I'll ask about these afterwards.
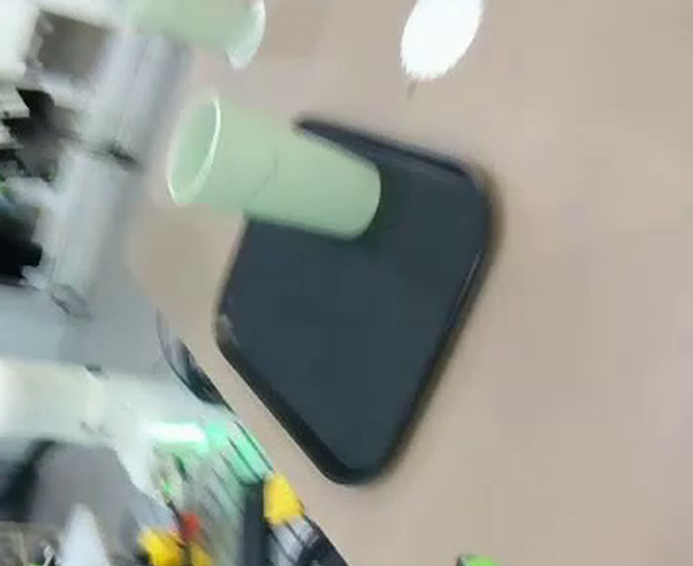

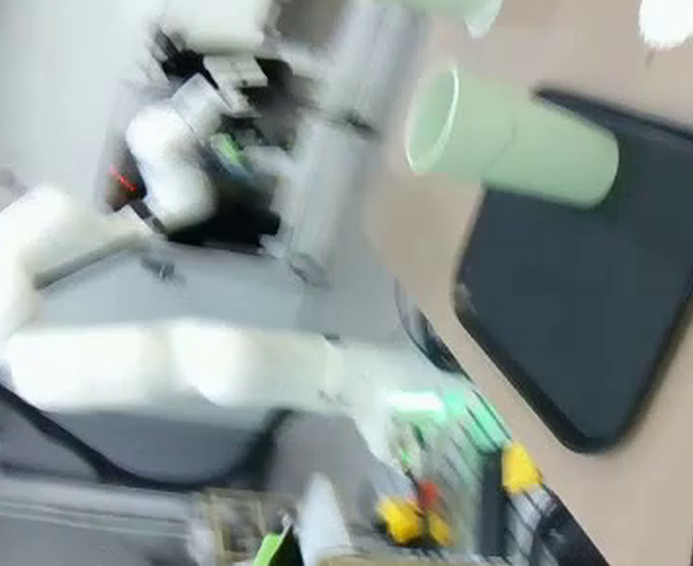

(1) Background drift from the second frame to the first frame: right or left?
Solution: Left
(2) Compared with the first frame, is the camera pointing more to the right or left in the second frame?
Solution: Left
